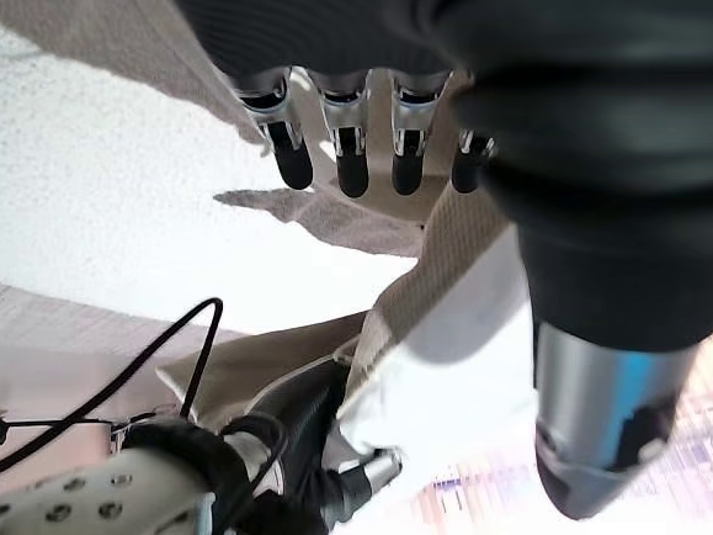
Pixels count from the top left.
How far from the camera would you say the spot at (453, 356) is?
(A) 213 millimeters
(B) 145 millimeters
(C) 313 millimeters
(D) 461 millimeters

(A) 213 millimeters

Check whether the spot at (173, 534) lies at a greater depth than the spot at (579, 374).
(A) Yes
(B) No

(A) Yes

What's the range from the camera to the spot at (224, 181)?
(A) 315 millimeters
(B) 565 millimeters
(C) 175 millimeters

(A) 315 millimeters

